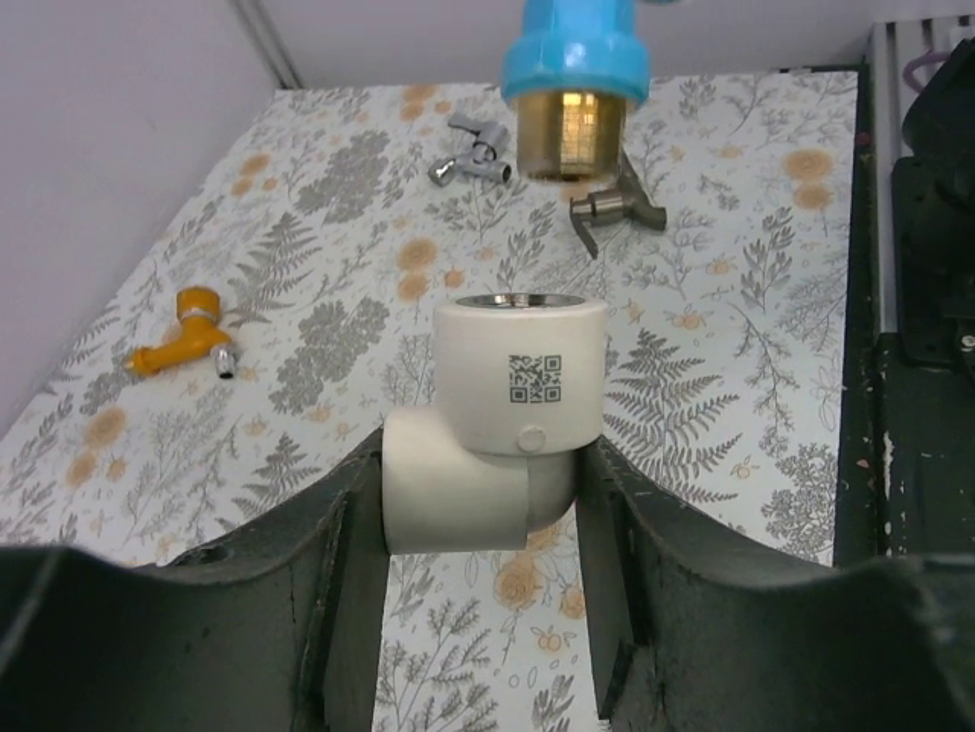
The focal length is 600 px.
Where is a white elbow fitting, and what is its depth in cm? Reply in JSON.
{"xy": [479, 461], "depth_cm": 12.2}
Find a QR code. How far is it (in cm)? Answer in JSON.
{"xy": [533, 377], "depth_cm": 11.5}
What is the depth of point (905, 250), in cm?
43.2
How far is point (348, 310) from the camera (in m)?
0.549
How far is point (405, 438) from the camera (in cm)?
12.5
